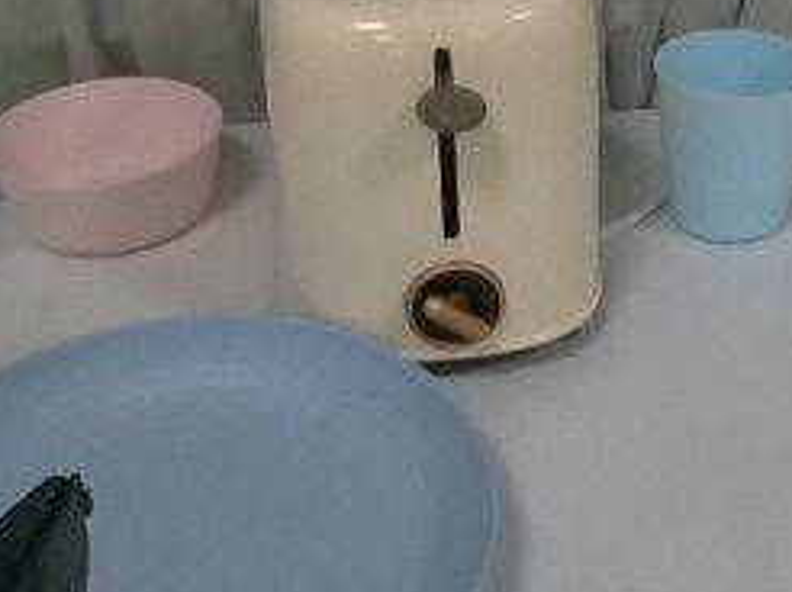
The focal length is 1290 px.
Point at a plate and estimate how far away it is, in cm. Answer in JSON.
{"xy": [294, 519], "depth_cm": 45.8}
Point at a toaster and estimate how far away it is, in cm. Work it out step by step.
Location: (436, 91)
Edges: (268, 106), (597, 106)
Span in pixels = 597 − 268 = 329 px
True span ≈ 12.5 cm
Distance = focal length × true span ÷ span in pixels = 1290 × 12.5 ÷ 329 = 49.0 cm
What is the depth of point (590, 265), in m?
0.53
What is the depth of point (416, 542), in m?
0.44
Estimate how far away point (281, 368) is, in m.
0.52
